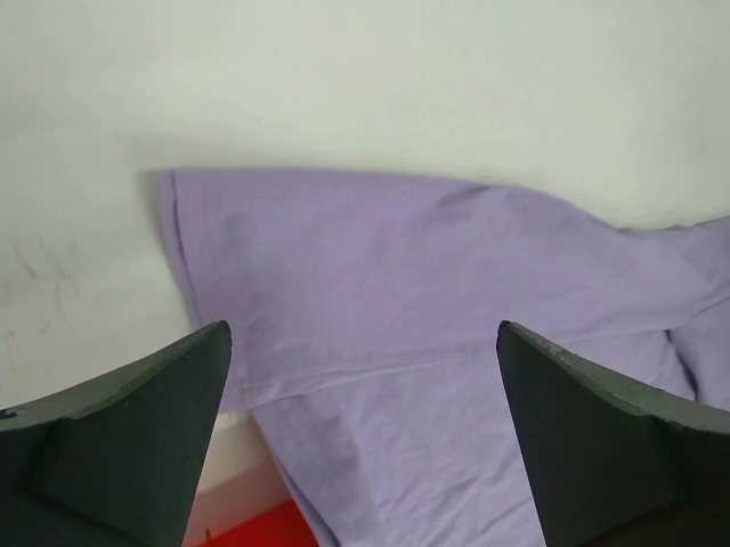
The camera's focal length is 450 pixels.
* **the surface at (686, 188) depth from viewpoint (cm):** 41.1
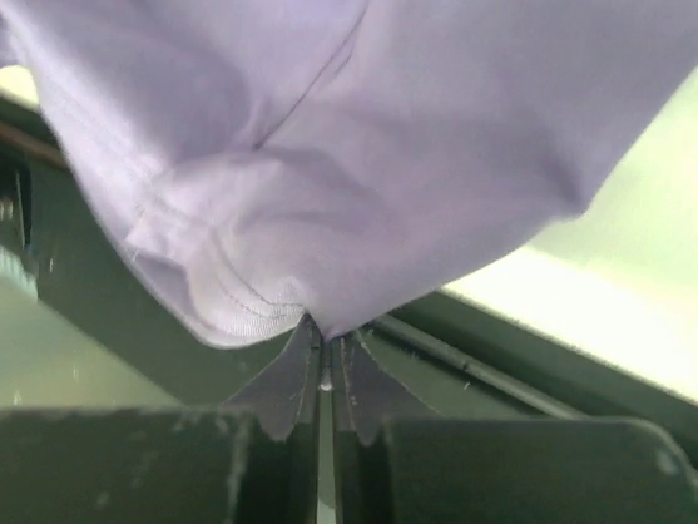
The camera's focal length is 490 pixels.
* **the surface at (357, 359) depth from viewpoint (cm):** 10.5
